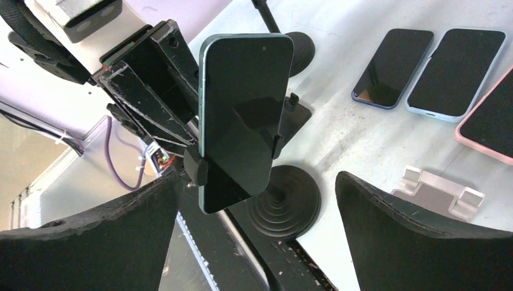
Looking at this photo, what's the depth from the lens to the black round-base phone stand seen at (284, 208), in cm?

Close to 37.8 centimeters.

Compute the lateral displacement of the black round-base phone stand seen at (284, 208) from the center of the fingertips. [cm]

Approximately 3.7 centimeters to the right.

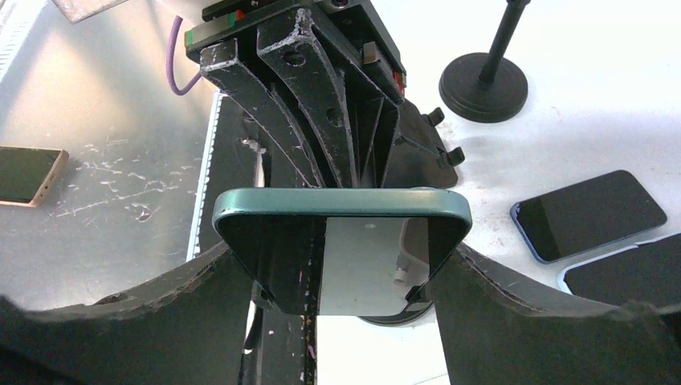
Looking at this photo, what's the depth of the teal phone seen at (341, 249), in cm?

Close to 10.7 centimeters.

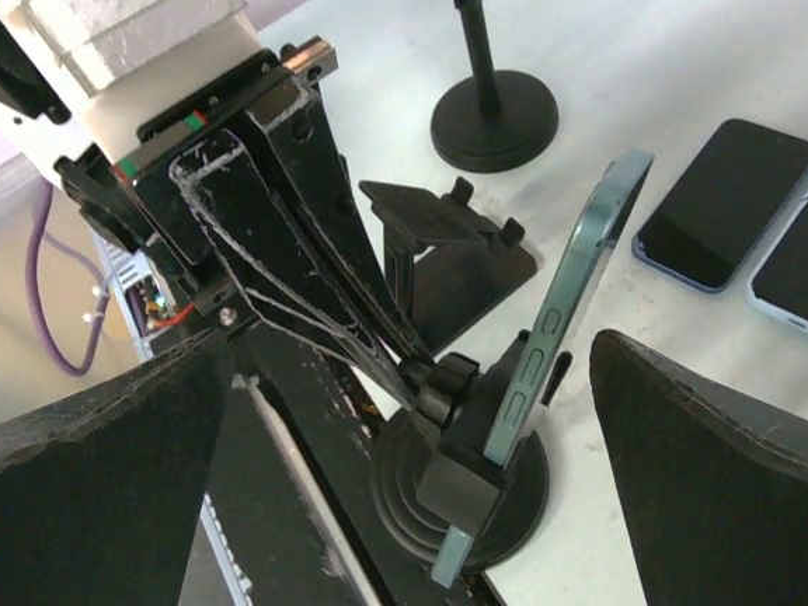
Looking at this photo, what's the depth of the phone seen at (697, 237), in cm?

Close to 42.6 centimeters.

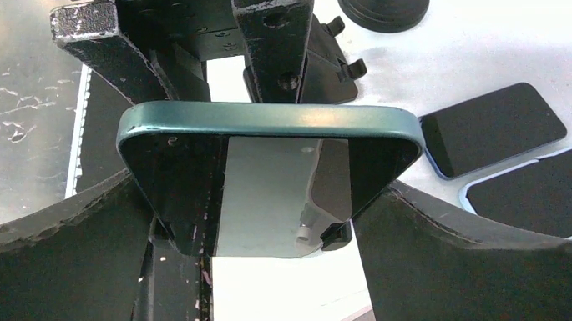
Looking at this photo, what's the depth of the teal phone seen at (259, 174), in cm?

Close to 9.1 centimeters.

